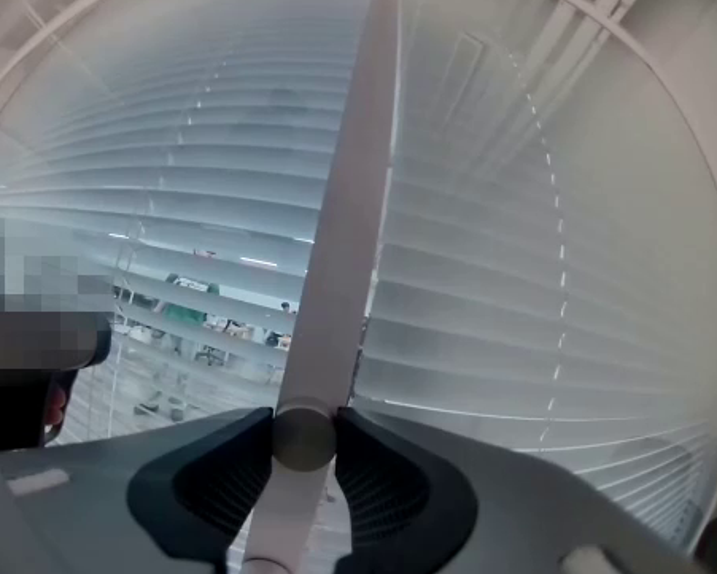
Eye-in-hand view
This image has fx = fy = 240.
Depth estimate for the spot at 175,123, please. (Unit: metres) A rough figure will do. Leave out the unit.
0.16
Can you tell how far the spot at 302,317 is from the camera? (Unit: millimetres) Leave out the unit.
109
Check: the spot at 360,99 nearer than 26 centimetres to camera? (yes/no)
Yes.
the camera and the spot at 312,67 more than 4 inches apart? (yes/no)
Yes.
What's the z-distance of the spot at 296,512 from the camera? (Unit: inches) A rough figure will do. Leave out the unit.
4
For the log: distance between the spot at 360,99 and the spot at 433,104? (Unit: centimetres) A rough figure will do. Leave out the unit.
9
